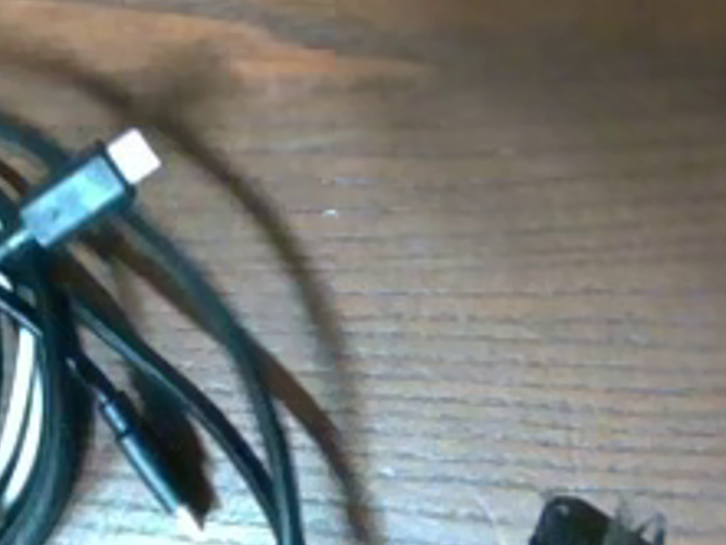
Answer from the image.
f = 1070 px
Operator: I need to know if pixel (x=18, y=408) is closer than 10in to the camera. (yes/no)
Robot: yes
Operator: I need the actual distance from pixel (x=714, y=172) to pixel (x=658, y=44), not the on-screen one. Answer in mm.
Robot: roughly 25mm
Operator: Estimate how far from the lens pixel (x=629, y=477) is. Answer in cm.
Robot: roughly 20.7cm
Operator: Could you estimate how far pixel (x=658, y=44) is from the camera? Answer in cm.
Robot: roughly 20.6cm
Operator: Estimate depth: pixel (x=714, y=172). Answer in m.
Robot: roughly 0.205m
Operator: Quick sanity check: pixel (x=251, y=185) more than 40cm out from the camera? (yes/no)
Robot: no
